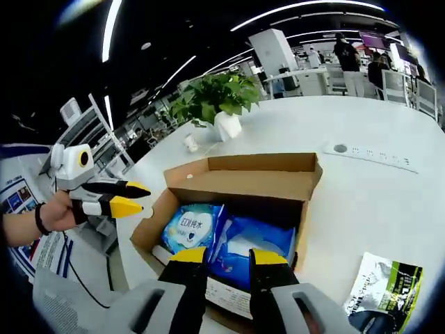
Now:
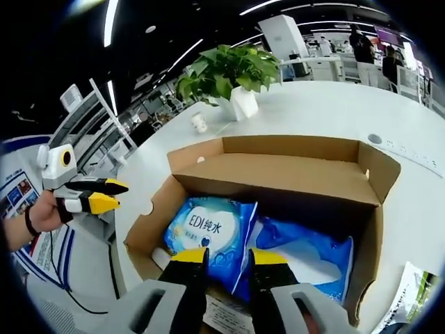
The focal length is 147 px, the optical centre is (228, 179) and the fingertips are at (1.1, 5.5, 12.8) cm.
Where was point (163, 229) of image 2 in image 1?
[160, 230]
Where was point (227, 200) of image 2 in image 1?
[207, 204]
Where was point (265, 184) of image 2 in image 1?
[236, 192]
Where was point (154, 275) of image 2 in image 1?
[155, 267]
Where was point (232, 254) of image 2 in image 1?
[210, 242]
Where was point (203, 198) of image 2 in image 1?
[191, 205]
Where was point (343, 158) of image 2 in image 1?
[302, 169]
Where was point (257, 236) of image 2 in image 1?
[227, 229]
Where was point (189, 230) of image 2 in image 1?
[180, 229]
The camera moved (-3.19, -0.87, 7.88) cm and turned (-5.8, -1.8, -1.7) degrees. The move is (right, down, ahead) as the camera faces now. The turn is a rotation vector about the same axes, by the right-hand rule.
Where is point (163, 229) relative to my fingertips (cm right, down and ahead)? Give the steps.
In image 1: (160, 230)
Lens distortion: too large to triangulate
Estimated depth ≈ 23.5 cm
Right of the camera ≈ -11.7 cm
Down from the camera ≈ 9.1 cm
Offset = (right, down, depth) - fingertips = (-11.7, 9.1, 23.5) - (1.1, 5.5, 12.8) = (-12.8, 3.6, 10.7) cm
Is that point where the fingertips would close? no
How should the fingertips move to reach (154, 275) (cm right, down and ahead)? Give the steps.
In image 1: (155, 267)
Lens distortion: too large to triangulate
Estimated depth ≈ 14.7 cm
Right of the camera ≈ -9.8 cm
Down from the camera ≈ 12.8 cm
Offset = (right, down, depth) - fingertips = (-9.8, 12.8, 14.7) - (1.1, 5.5, 12.8) = (-10.9, 7.3, 1.9) cm
Is that point where the fingertips would close? no
